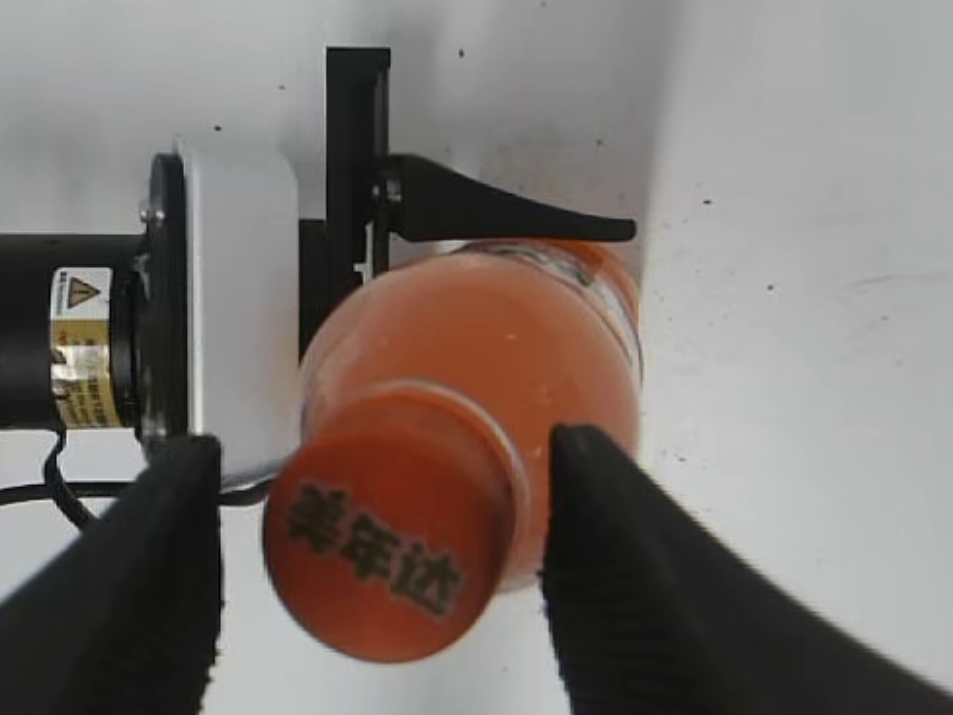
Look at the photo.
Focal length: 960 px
The horizontal direction the orange cap at x=387, y=514 must move in the image to reach the label is left.
The vertical direction in the picture that takes the orange cap at x=387, y=514 to the label is up.
Judged by distance to the camera, the label versus the orange cap at x=387, y=514 is farther.
